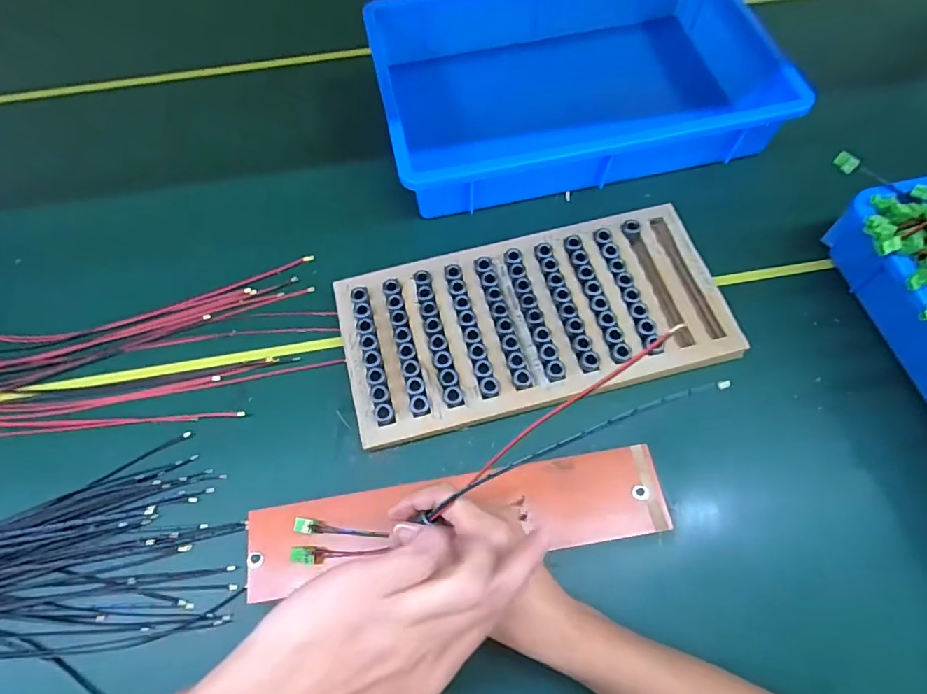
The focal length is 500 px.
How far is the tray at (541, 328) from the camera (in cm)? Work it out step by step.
Opposite edges: (346, 367), (711, 277)
Actual size ≈ 36.8 cm
Apparent size = √((711 - 346)² + (367 - 277)²) = 376 px
Depth = focal length × actual size / apparent size = 500 × 36.8 / 376 = 48.9 cm
